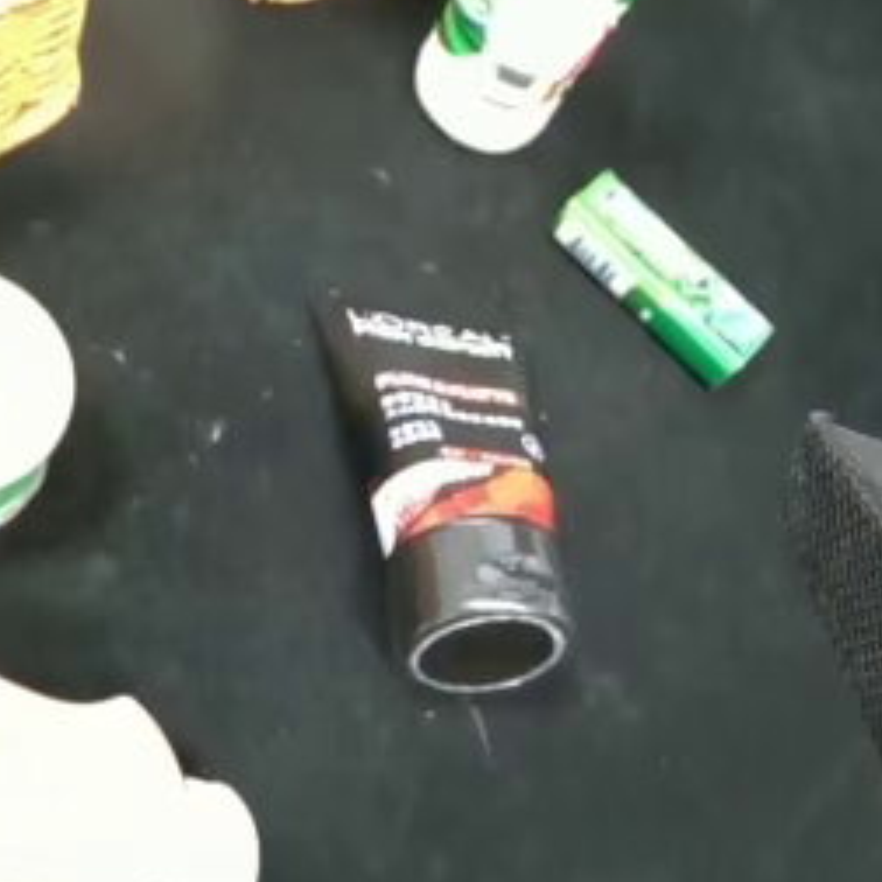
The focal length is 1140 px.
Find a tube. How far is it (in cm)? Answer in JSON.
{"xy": [428, 379], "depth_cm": 33.2}
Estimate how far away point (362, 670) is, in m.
0.316
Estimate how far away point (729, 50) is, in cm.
47.0
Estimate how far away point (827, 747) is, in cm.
34.8
